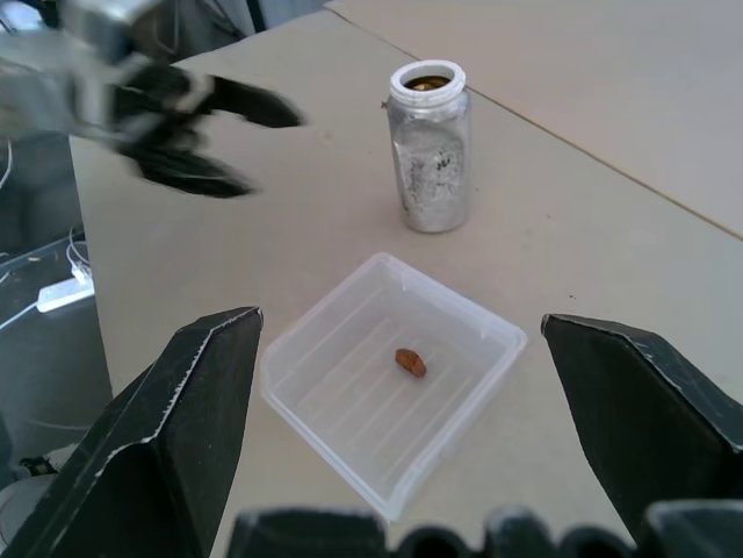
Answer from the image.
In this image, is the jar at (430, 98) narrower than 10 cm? Yep.
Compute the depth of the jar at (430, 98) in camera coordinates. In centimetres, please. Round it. Somewhere near 27 cm.
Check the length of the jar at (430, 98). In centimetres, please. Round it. It measures roughly 11 cm.
